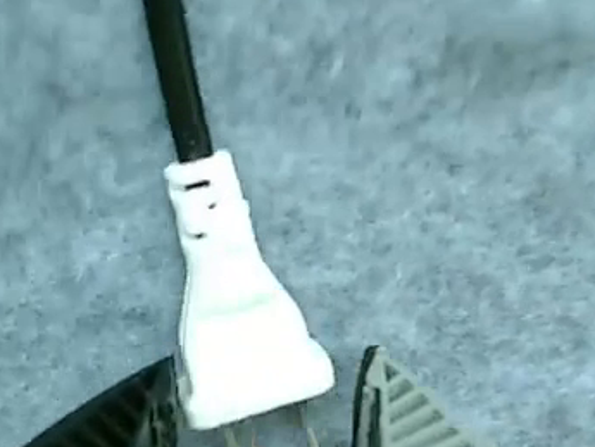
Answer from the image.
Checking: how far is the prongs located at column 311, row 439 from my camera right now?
135mm
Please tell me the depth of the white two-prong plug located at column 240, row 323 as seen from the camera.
115mm
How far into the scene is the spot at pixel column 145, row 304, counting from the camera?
123mm
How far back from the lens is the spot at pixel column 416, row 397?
115mm
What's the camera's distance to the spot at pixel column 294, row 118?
114mm
